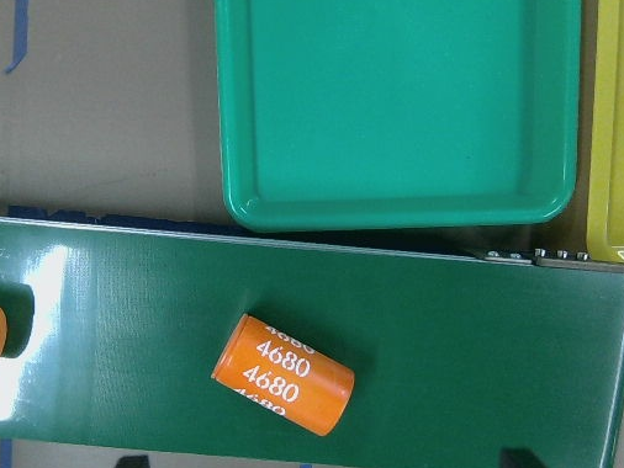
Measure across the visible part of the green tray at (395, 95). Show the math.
Real span ≈ 24.9 cm
Opposite edges: (220, 97), (576, 97)
Span in the image = 576 - 220 = 356 px
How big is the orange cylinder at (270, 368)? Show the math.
Real span ≈ 8.4 cm
Opposite edges: (227, 345), (344, 407)
Span in the image = sqrt((344 - 227)^2 + (407 - 345)^2) = 132 px
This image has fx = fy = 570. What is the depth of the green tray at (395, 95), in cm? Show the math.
Depth = focal length * real span / span in the image = 570 * 24.9 / 356 = 39.9 cm
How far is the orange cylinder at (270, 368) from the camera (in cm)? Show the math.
Depth = focal length * real span / span in the image = 570 * 8.4 / 132 = 36.3 cm
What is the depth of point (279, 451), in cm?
39.7
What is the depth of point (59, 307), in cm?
38.2
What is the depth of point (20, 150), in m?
0.435
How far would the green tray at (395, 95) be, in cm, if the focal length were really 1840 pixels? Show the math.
Depth = focal length * real span / span in the image = 1840 * 24.9 / 356 = 128.7 cm
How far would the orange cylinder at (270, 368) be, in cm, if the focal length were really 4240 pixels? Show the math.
Depth = focal length * real span / span in the image = 4240 * 8.4 / 132 = 269.8 cm
